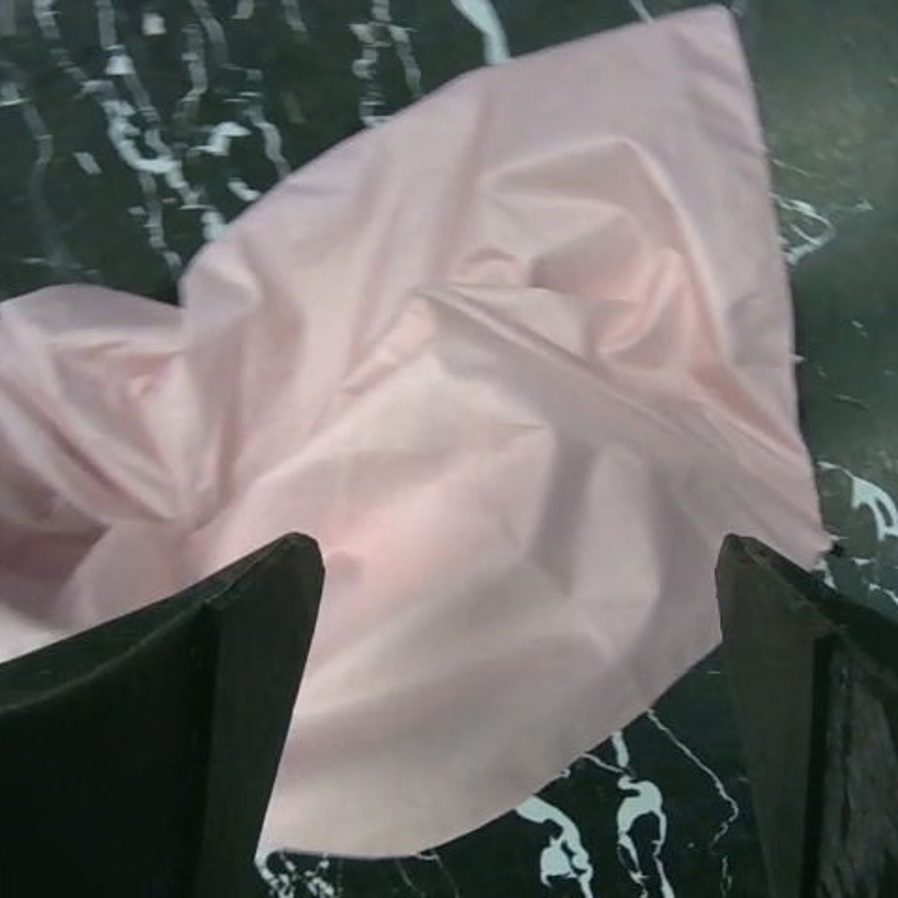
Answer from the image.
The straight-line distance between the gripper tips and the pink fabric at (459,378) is 7 centimetres.
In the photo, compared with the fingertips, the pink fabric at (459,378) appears higher.
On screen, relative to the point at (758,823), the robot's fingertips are higher.
